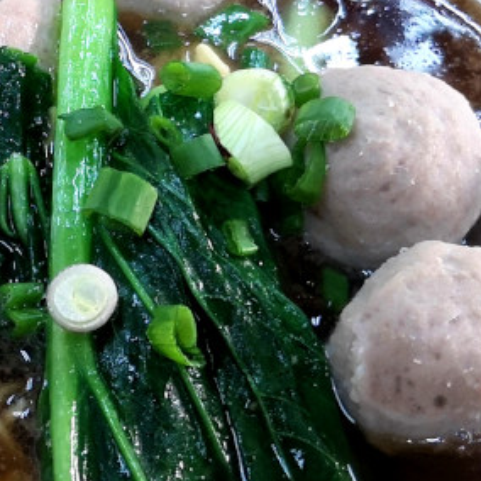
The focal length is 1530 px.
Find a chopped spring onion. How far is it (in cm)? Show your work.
Pixel: (249, 143)
Opposite edges: (219, 104), (273, 171)
Size in the image = sqrt((273 - 219)**2 + (171 - 104)**2) = 86 px
Real size ~ 1.5 cm
Depth = focal length * real size / size in the image = 1530 * 1.5 / 86 = 26.7 cm
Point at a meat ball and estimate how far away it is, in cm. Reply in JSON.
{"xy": [441, 348], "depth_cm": 24.4}
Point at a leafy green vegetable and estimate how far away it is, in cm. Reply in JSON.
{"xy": [114, 375], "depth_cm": 25.0}
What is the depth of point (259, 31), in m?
0.305
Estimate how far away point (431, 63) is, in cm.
30.3
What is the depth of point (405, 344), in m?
0.244
